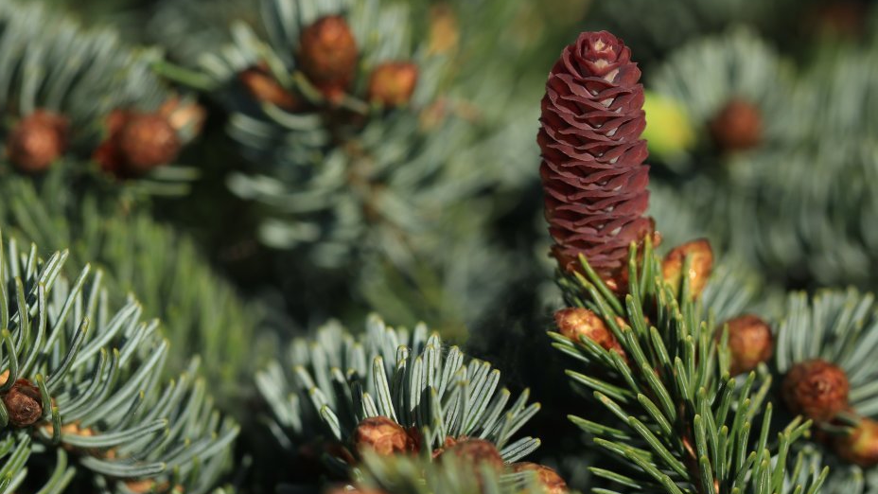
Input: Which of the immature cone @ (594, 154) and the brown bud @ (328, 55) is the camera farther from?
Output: The brown bud is deeper.
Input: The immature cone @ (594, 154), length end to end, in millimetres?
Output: Roughly 39 mm.
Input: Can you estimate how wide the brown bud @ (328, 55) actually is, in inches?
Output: Approximately 0.5 in.
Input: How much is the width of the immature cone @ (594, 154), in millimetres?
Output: 17 mm wide.
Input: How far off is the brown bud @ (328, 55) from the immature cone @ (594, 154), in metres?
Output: I get 0.061 m.
